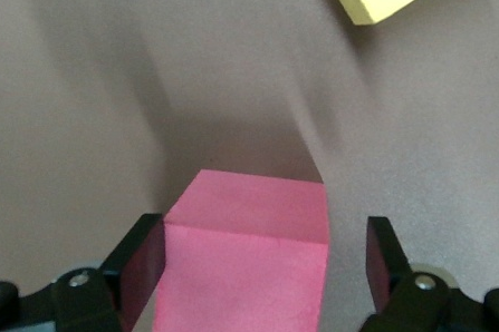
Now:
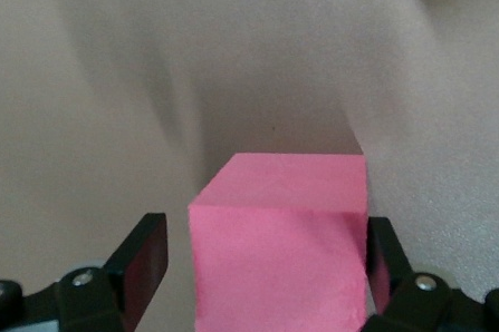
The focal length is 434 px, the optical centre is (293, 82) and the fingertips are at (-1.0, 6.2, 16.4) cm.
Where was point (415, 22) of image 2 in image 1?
[347, 65]
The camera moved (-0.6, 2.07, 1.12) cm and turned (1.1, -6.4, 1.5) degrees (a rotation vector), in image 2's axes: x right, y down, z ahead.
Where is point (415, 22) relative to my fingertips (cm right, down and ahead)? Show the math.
In image 1: (347, 65)
Lens distortion: small
With the camera's turn undone = (347, 65) rotated by (-1.1, 6.4, -1.5) degrees = (397, 71)
Disparity in y = 71 − 22 = 49 px
Pixels from centre = 71 − 82 = -11 px
Depth = (focal length × move down − pixels from centre × move ahead) ÷ disparity = (434 × 2.07 − (-11) × 1.12) ÷ 49 = (898.38 − (-12.32)) ÷ 49 = 910.7 ÷ 49 = 18.6 cm
Right of the camera = (x − centre x) × depth ÷ focal length = (415 − 293) × 18.6 ÷ 434 = 5.2 cm
Down from the camera = (y − centre y) × depth ÷ focal length = (22 − 82) × 18.6 ÷ 434 = -2.6 cm
Offset = (right, down, depth) − fingertips = (5.2, -2.6, 18.6) − (-1.0, 6.2, 16.4) = (6.2, -8.8, 2.2) cm
Would closing now pinch that exact spot? no
